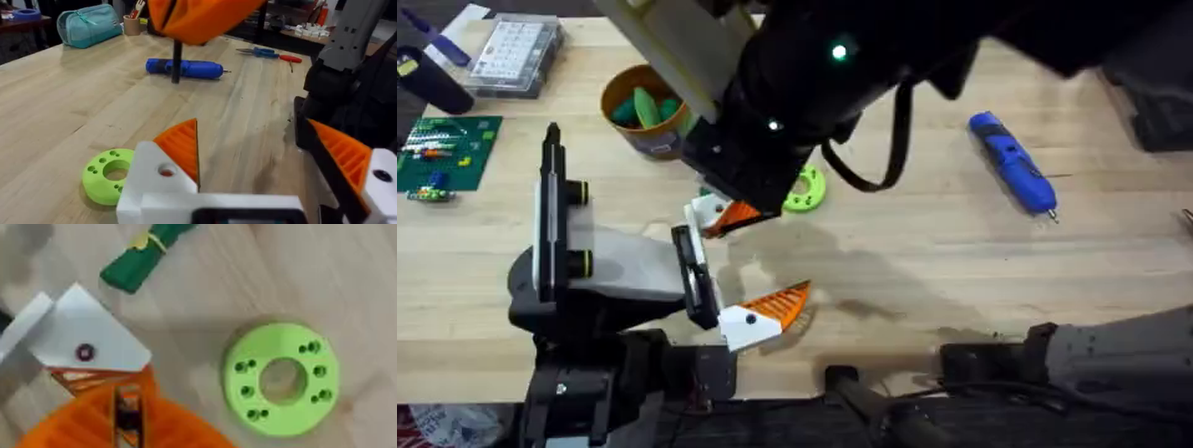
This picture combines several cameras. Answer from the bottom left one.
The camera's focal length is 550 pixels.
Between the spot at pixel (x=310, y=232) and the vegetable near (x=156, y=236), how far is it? 4.9 inches
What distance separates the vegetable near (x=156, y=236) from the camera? 16.4 inches
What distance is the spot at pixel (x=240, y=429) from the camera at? 17.8 inches
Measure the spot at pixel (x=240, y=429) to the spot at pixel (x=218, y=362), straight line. 2.3 inches
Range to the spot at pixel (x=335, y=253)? 18.1 inches
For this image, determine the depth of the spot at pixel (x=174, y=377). 17.5 inches
